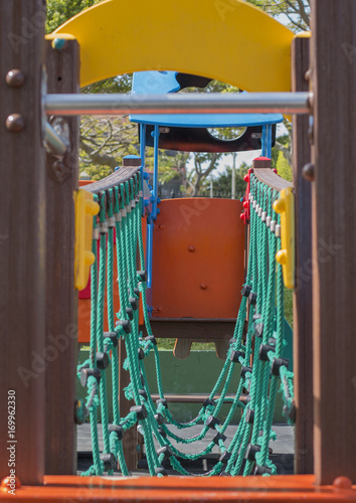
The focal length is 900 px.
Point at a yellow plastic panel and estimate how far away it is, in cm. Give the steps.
Pixel: (287, 235)
Endpoints: (286, 188), (288, 287)
Size in pixels = √((288 - 286)² + (287 - 188)²) = 99 px
Physical size ≈ 30.7 cm
Distance from the camera = focal length × physical size / size in pixels = 900 × 30.7 / 99 = 279.1 cm
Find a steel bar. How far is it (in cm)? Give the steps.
Pixel: (179, 103)
Endpoints: (44, 105), (308, 103)
Size in pixels = √((308 - 44)² + (105 - 103)²) = 264 px
Physical size ≈ 75.9 cm
Distance from the camera = focal length × physical size / size in pixels = 900 × 75.9 / 264 = 258.8 cm
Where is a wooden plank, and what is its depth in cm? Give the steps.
Pixel: (301, 270)
Endpoints: (301, 37), (304, 472)
Size in pixels = √((304 - 301)² + (472 - 37)²) = 435 px
Physical size ≈ 136.0 cm
Distance from the camera = focal length × physical size / size in pixels = 900 × 136.0 / 435 = 281.4 cm
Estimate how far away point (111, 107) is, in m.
2.602
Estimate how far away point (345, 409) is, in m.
2.522
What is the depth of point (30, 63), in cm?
254.5
